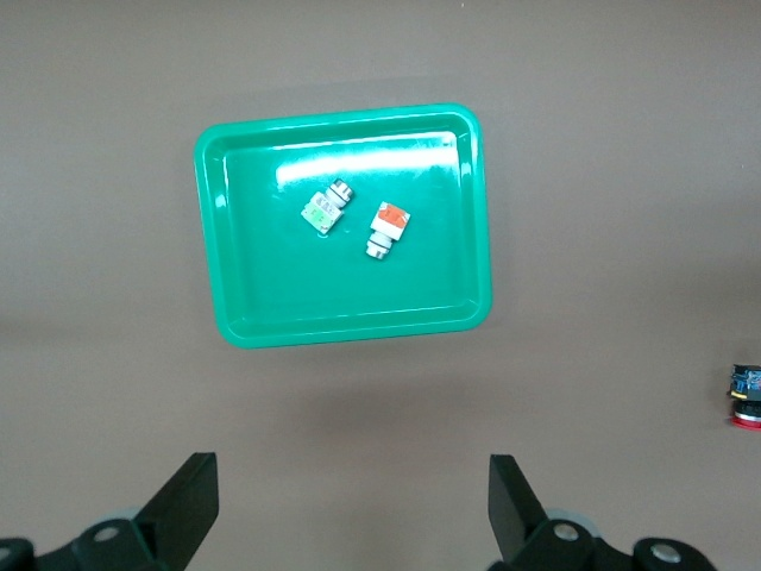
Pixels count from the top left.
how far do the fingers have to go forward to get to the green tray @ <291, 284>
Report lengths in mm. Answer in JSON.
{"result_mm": 415}

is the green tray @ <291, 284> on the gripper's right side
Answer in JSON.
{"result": false}

